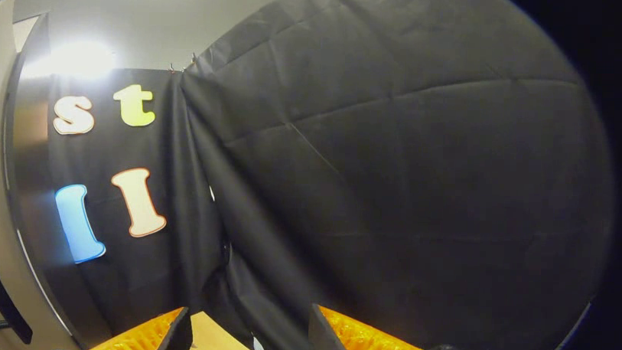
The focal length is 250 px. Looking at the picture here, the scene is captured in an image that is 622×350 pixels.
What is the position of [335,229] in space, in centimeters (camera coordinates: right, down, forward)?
(7.3, 17.0, 67.1)

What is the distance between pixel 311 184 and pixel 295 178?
0.061 m

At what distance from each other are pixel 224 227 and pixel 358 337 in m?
1.053

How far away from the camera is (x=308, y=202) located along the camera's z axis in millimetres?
719

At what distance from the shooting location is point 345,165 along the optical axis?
635mm

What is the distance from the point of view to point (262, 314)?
906mm

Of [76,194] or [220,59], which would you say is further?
[220,59]

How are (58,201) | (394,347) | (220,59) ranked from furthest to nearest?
(220,59) > (58,201) > (394,347)

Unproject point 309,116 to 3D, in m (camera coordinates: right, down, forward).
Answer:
(0.002, -0.189, 0.684)

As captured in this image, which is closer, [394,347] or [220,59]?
[394,347]

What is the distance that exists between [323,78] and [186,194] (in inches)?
31.65

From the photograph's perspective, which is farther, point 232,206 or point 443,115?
point 232,206

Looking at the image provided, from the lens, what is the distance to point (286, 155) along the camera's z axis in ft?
2.463

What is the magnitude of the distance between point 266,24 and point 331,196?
72.3 cm

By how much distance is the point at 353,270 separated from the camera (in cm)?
64.0

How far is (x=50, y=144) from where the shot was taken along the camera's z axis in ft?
1.569

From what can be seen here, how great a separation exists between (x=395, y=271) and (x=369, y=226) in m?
0.153

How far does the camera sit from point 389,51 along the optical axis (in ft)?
1.675

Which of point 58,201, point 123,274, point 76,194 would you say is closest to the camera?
point 58,201

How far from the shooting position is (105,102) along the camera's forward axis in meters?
0.759

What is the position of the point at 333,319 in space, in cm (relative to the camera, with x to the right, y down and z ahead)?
(1.8, 9.2, 11.7)

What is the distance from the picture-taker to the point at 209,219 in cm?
101.5

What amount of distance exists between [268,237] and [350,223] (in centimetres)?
36.8
